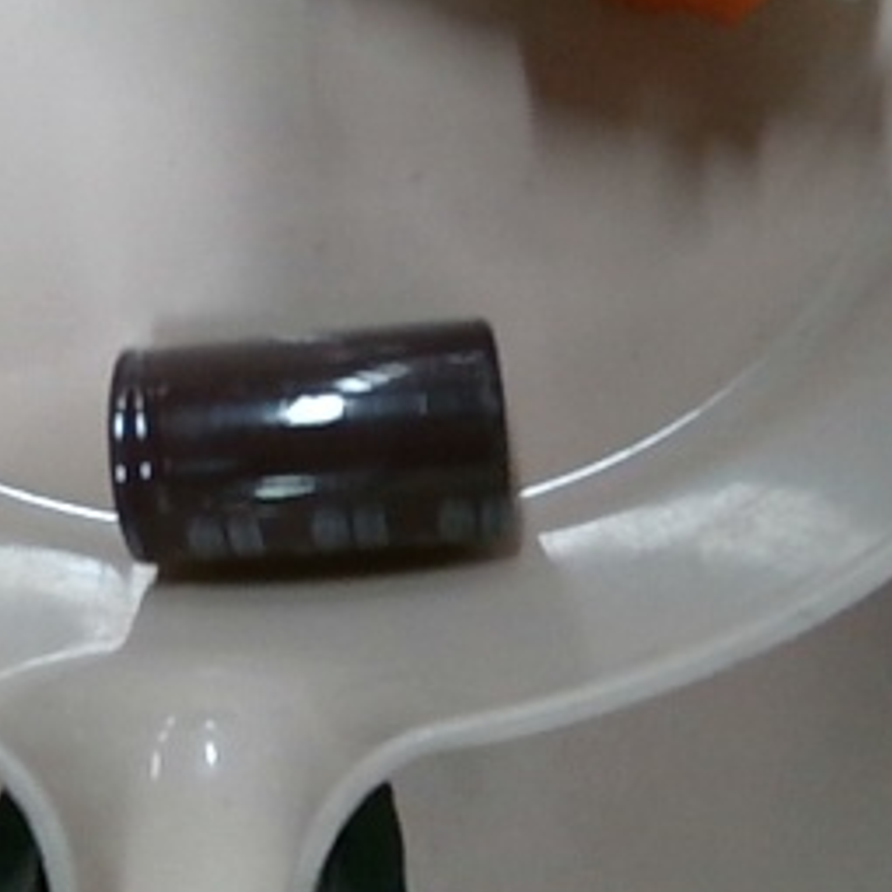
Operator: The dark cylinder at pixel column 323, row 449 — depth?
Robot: about 18.1 cm
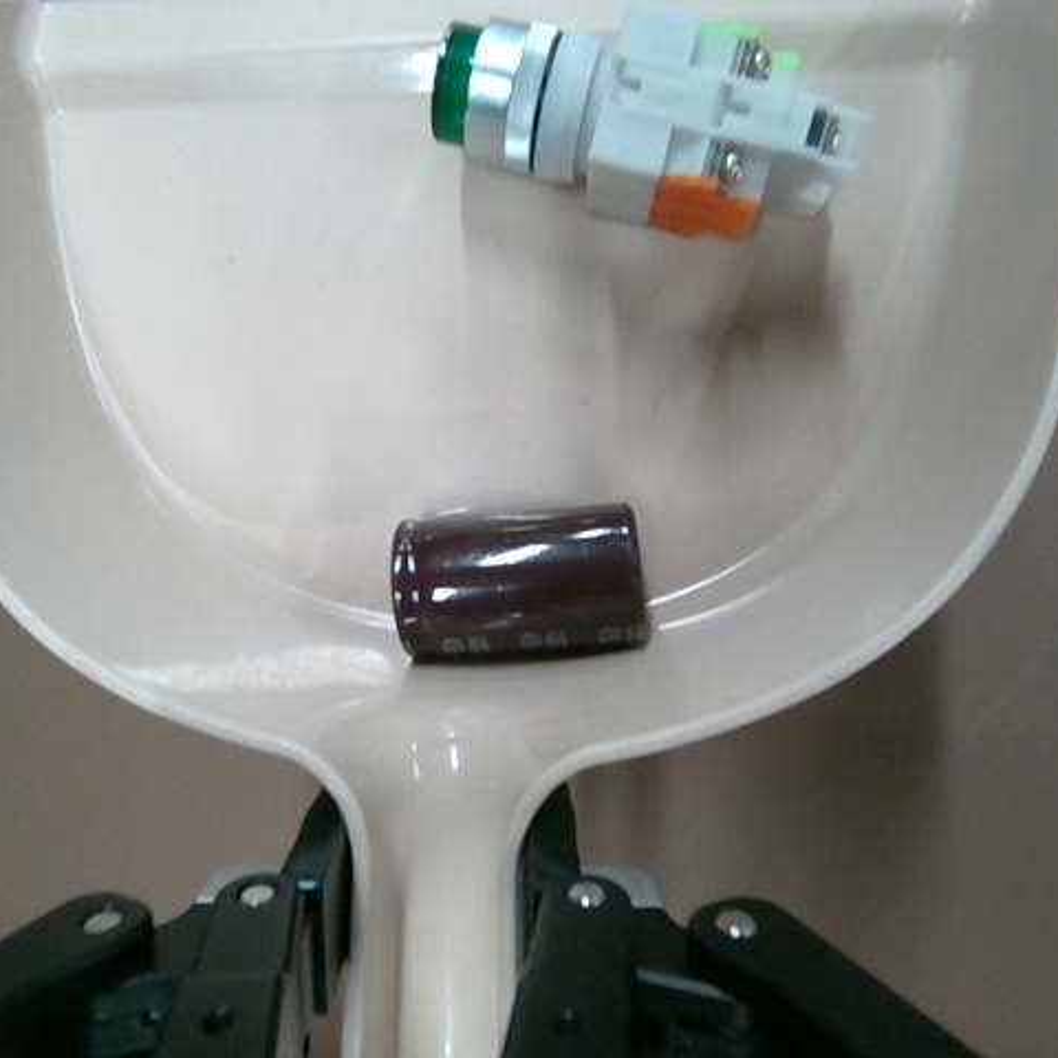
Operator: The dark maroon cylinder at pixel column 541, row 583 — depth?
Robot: about 18.0 cm
